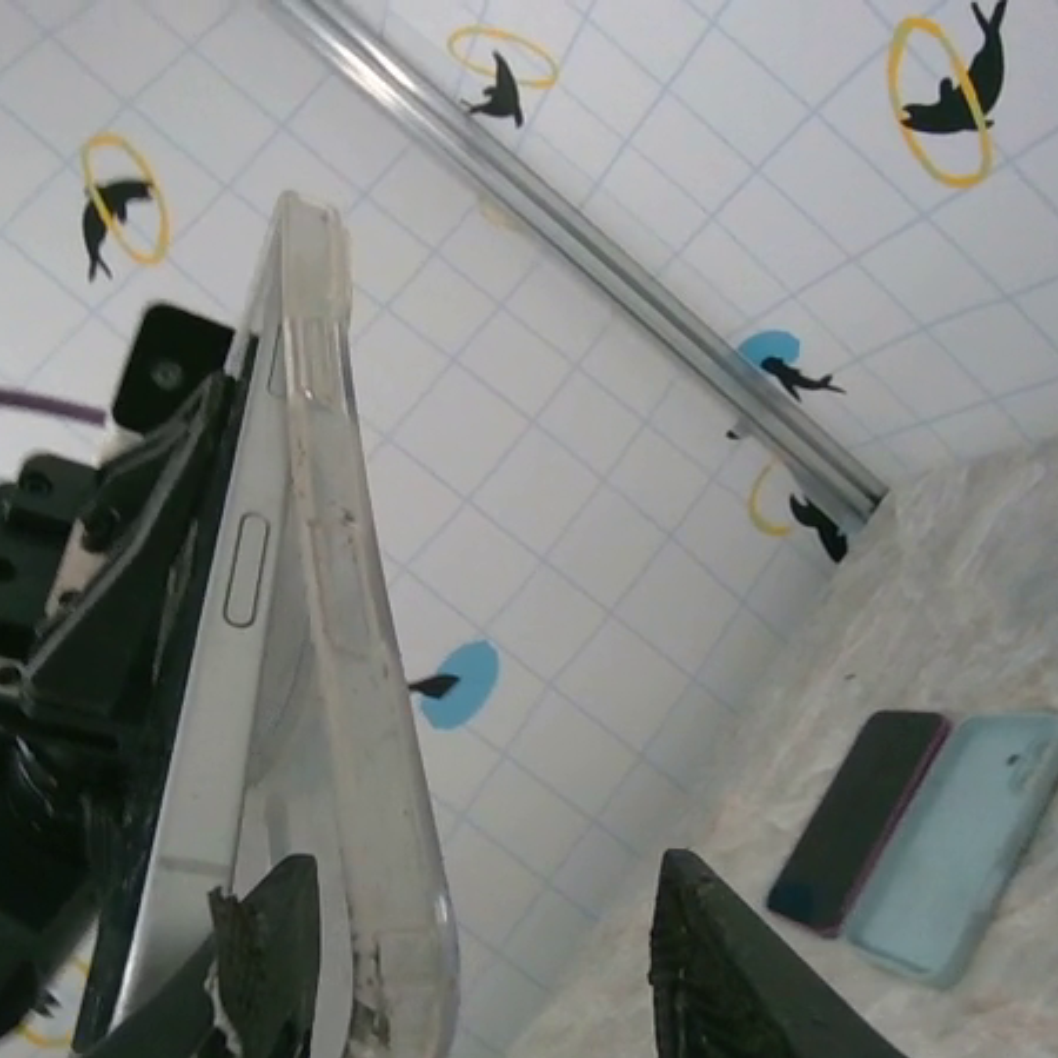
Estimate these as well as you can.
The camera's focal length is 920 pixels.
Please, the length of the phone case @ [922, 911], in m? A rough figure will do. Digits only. 0.15
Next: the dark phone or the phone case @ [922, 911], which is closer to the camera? phone case
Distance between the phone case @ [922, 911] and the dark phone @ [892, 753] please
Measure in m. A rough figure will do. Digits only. 0.11
